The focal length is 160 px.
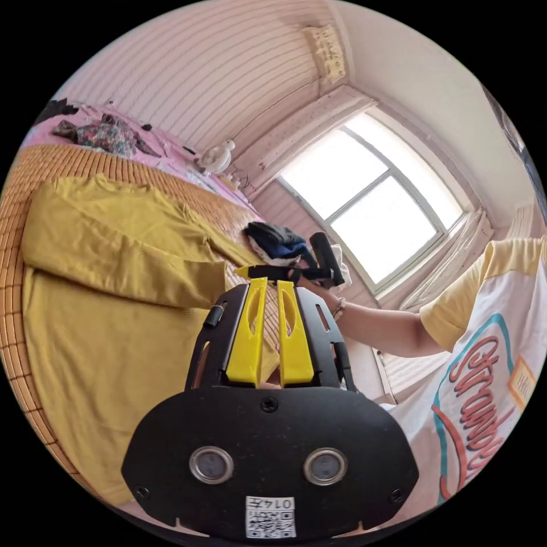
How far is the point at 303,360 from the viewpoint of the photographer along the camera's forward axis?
67 millimetres

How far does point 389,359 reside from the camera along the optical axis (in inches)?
33.38

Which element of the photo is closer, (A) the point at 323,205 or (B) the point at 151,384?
(B) the point at 151,384

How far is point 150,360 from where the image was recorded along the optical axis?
0.14 m

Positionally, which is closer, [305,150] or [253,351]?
[253,351]

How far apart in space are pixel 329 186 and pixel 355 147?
62.9 cm

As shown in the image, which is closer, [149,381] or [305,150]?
[149,381]

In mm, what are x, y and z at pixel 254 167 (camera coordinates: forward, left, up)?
(1514, 236, 1233)

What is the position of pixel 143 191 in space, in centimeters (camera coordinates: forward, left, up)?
(28.6, 33.8, 22.3)

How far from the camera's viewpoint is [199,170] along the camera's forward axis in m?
0.78

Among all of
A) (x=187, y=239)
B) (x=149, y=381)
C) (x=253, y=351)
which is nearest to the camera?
(x=253, y=351)

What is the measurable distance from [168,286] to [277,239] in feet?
1.60

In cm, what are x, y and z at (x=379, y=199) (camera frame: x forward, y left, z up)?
(136.4, -109.2, 84.2)

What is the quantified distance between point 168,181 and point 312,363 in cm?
67.1

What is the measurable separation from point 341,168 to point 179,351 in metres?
2.02

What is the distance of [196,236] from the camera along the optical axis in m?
0.36

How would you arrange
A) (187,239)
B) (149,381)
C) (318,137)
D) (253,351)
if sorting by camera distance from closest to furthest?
(253,351), (149,381), (187,239), (318,137)

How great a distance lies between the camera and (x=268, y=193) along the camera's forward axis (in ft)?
5.27

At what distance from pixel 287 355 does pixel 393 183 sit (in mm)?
2049

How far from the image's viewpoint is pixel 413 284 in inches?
48.06

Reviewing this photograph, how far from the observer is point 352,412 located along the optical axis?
1.60 inches

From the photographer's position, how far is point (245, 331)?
0.08 meters

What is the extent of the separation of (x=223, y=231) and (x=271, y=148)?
5.099 ft
